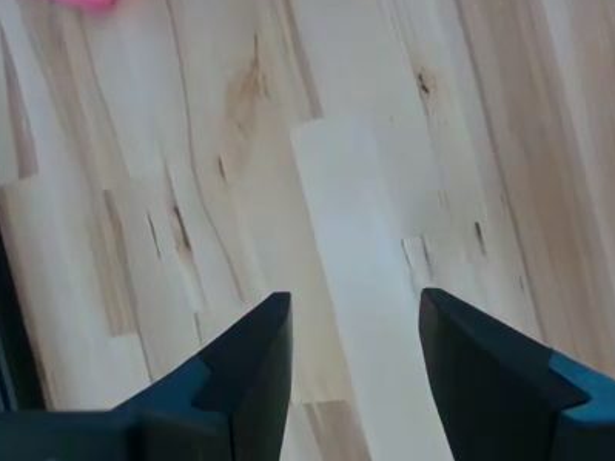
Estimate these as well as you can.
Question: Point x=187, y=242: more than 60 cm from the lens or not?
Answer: No.

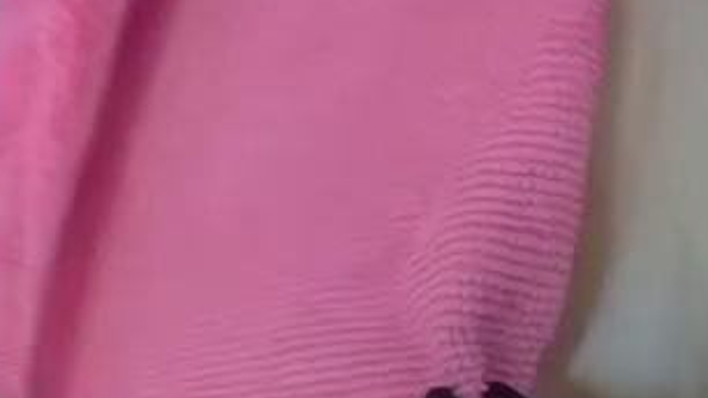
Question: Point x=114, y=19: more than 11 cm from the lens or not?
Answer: Yes.

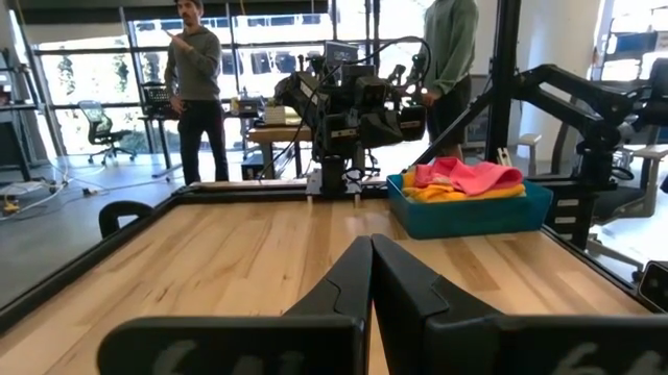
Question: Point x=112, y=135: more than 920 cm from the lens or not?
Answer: No.

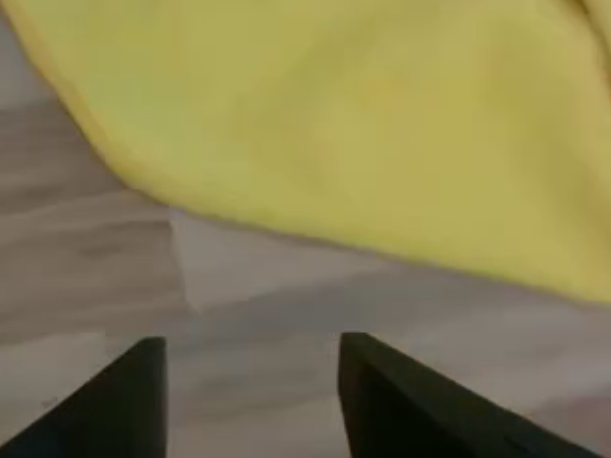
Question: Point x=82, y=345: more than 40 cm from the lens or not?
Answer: No.

